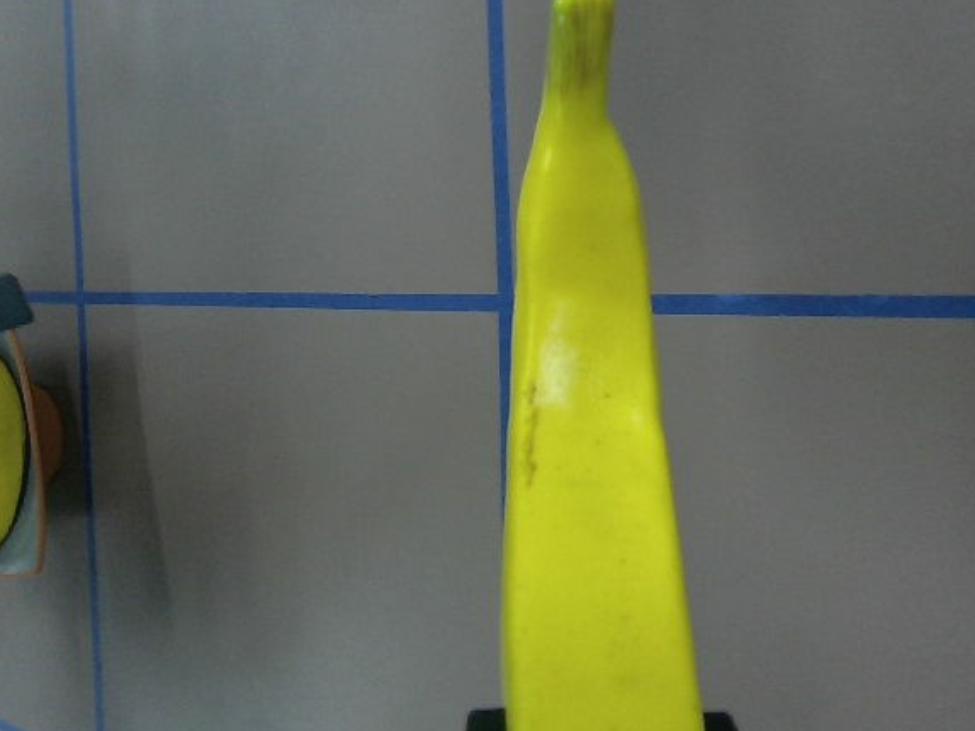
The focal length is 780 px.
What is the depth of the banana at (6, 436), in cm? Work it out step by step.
True span ≈ 13.1 cm
Edge pixels: (6, 369), (6, 536)
Span in the image = 536 − 369 = 167 px
Depth = focal length × true span / span in the image = 780 × 13.1 / 167 = 61.2 cm
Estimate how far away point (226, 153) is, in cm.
53.8
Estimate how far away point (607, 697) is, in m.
0.12
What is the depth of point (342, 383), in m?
0.50
